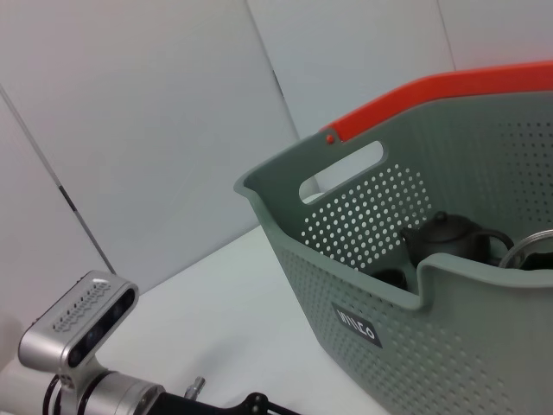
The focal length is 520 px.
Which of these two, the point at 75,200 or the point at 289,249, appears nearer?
the point at 289,249

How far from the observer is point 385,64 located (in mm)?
658

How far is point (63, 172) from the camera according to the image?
2.616ft

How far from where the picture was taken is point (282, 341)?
59.5 cm

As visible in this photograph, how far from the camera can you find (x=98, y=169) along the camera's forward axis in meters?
0.82

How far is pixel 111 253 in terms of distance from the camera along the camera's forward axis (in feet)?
2.80

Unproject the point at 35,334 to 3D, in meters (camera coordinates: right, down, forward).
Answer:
(-0.186, 0.094, 0.399)

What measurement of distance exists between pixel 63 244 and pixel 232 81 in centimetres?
37.3

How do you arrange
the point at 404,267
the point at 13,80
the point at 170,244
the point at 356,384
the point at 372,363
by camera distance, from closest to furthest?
the point at 372,363 → the point at 356,384 → the point at 404,267 → the point at 13,80 → the point at 170,244

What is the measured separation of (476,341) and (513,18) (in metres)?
0.34

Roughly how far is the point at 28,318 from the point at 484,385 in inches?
29.38

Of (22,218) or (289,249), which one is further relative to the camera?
(22,218)

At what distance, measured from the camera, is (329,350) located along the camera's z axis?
0.51 metres

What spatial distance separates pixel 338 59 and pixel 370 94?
7.2cm

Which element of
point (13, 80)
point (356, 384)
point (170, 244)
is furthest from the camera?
point (170, 244)

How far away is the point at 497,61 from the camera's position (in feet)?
1.69

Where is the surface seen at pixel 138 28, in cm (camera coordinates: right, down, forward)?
(-21.5, -27.0, 79.1)

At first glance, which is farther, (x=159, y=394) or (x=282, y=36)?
(x=282, y=36)

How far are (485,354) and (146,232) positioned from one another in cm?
68.7

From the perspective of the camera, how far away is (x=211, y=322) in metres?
0.70

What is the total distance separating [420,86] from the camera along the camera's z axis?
563mm

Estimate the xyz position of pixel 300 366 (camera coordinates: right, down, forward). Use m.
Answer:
(0.019, 0.163, 0.546)

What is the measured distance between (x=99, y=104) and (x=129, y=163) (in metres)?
0.10
